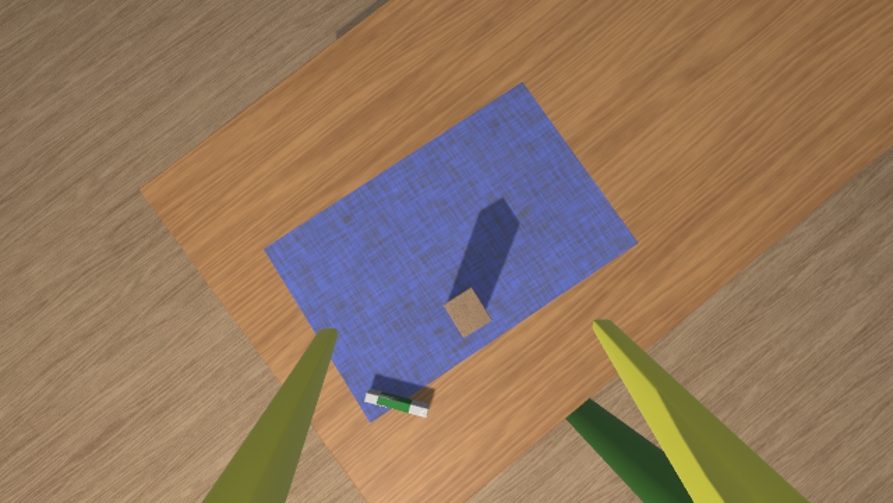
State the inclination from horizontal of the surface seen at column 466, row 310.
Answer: 0 deg
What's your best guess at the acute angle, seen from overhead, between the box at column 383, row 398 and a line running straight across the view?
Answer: 14 deg
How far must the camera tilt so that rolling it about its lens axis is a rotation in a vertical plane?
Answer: 83 deg
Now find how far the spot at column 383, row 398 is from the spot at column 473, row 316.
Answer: 185 mm
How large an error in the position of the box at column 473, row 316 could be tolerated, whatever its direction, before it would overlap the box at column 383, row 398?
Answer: 100 mm
